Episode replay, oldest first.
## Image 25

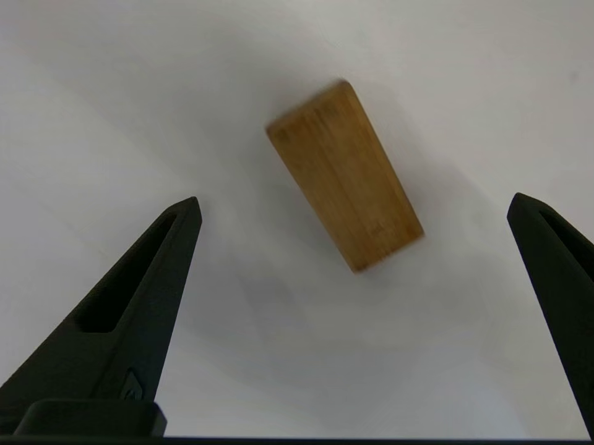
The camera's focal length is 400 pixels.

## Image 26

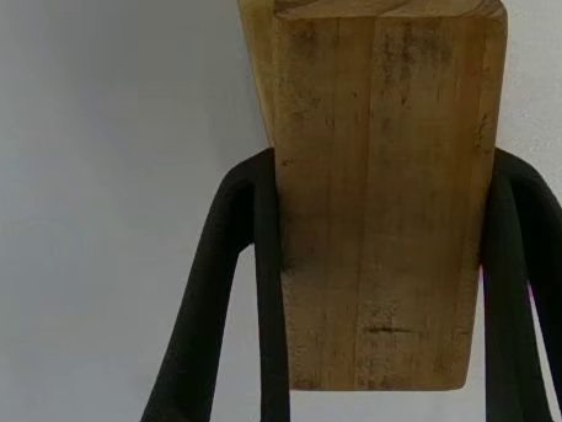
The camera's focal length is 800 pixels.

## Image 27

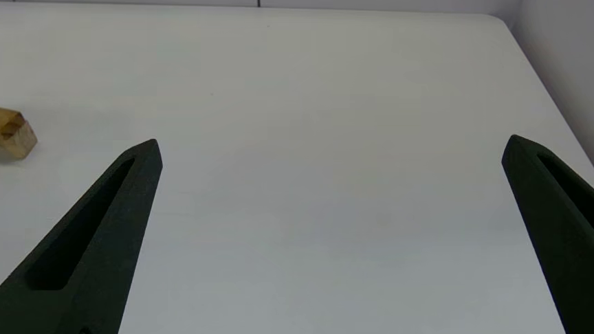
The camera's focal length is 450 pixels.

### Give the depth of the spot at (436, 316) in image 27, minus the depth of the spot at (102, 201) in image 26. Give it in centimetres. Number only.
12.3

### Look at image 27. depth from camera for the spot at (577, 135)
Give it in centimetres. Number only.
51.6

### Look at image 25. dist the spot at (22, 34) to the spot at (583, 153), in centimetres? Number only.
23.4

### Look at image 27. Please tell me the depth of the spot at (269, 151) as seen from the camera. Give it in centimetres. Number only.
44.3

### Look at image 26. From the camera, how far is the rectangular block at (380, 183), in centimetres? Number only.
12.4

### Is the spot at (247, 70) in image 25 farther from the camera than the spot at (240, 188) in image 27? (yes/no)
no

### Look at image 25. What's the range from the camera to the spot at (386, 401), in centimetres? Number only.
22.3

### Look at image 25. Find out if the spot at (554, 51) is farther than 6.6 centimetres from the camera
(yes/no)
yes

